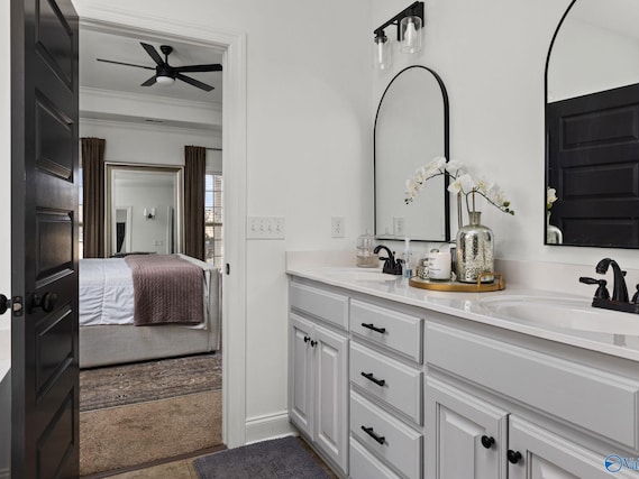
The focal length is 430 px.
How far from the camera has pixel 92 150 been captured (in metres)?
5.60

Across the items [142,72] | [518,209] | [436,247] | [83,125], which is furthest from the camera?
[83,125]

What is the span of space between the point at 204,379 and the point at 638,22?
3.14 meters

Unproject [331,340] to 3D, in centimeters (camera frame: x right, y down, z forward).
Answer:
(5, 44, 185)

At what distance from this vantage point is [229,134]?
7.24 feet

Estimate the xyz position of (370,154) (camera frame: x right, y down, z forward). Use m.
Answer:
(0.30, -0.51, 2.55)

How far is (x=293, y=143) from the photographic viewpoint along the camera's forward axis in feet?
7.65

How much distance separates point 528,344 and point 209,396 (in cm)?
238

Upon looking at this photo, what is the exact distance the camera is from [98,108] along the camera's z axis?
17.1ft

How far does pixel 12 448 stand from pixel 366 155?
6.82ft

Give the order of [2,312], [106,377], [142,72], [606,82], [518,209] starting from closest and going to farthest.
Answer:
[2,312]
[606,82]
[518,209]
[106,377]
[142,72]

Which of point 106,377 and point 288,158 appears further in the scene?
point 106,377

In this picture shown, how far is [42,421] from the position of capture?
4.30ft

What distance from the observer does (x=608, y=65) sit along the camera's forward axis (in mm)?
1426

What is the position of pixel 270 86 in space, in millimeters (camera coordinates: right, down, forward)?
(-264, -815, 2274)

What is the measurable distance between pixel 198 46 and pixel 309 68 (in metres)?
0.60

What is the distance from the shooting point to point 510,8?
1.73 metres

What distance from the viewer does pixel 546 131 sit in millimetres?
1585

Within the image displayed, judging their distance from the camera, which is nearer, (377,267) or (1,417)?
(1,417)

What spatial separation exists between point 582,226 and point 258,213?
4.74ft

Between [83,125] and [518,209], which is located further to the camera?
[83,125]

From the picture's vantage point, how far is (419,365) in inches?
53.8

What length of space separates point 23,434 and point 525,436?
1.31 m
